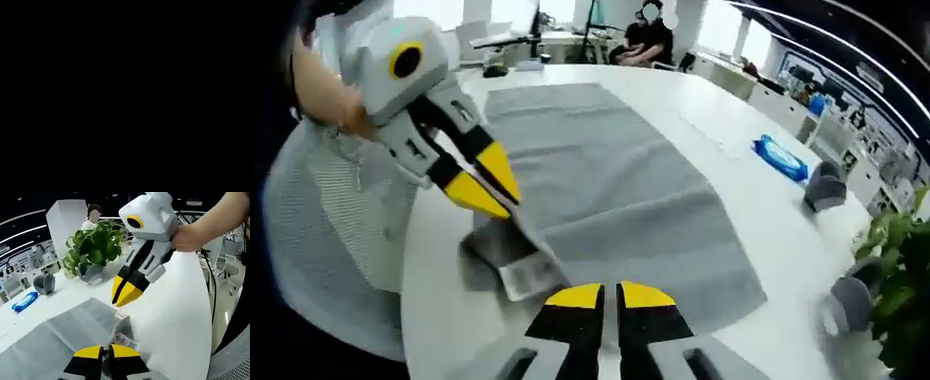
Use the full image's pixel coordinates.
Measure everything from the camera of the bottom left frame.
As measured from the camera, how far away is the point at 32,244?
13.926 feet

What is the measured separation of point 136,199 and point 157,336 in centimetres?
24.0

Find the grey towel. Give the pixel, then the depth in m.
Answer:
[45,356], 0.168 m

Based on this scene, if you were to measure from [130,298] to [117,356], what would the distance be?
0.346 ft

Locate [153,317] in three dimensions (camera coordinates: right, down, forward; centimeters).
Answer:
(7.0, 7.4, 25.8)

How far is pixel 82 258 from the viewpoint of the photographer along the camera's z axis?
54.1cm

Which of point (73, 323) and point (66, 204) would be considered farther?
point (66, 204)

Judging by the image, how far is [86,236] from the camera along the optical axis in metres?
0.506

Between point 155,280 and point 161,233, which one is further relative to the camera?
point 155,280

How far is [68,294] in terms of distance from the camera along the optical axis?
451 millimetres

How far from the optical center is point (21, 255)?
388.0cm

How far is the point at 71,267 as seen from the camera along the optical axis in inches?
23.05

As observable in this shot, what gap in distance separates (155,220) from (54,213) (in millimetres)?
3930

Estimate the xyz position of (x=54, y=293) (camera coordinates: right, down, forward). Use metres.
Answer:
(-0.360, 0.034, 0.499)

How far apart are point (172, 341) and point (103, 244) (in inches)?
20.24

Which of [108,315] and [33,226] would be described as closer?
[108,315]

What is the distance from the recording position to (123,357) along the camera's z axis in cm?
8.1

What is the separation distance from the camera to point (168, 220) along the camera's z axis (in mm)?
131
